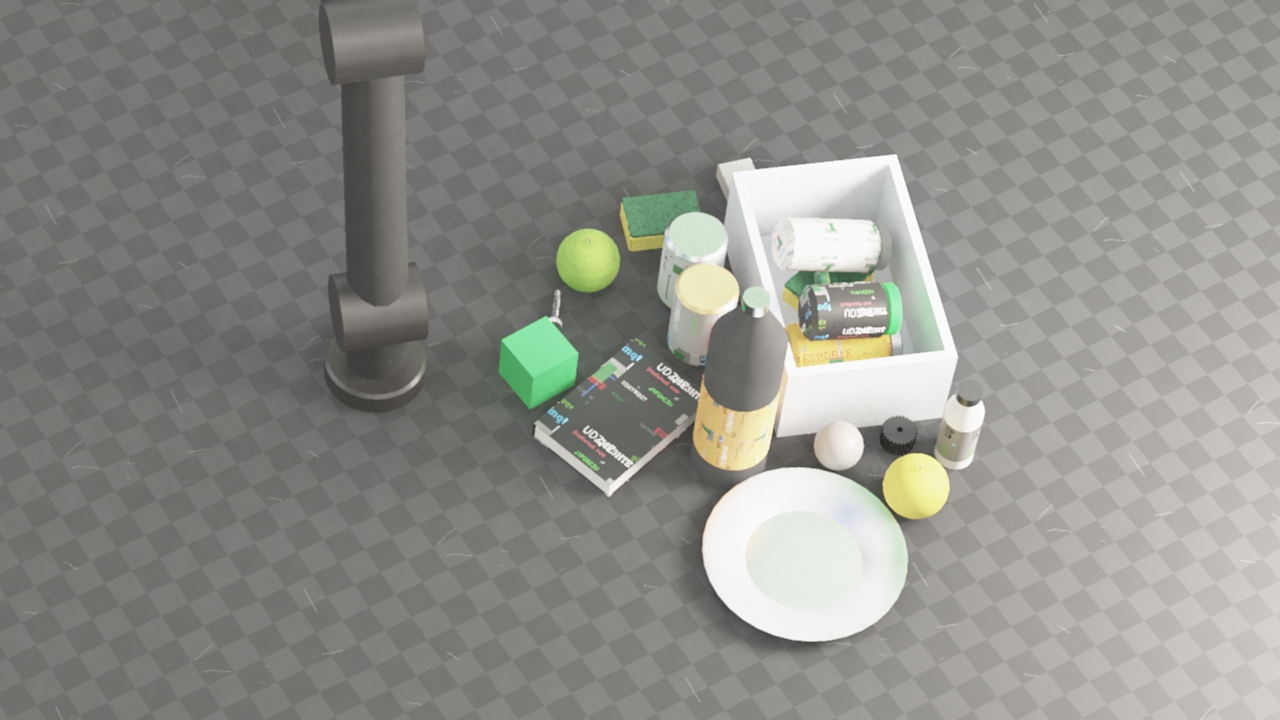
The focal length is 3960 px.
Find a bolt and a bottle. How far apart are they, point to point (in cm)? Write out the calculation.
Bolt: pixel (556, 310), depth ~ 467.2 cm
Bottle: pixel (739, 392), depth ~ 440.5 cm
Offset across the image ~ 23.0 cm
Depth offset = 467.2 - 440.5 = 26.7 cm
Straight-line distance = sqrt(offset across the image**2 + depth offset**2) = sqrt(23.0**2 + 26.7**2) = 35.2 cm
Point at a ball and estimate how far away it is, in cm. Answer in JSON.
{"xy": [838, 445], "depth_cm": 454.6}
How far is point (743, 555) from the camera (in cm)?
450.2
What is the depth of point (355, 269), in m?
4.439
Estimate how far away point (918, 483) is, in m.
4.506
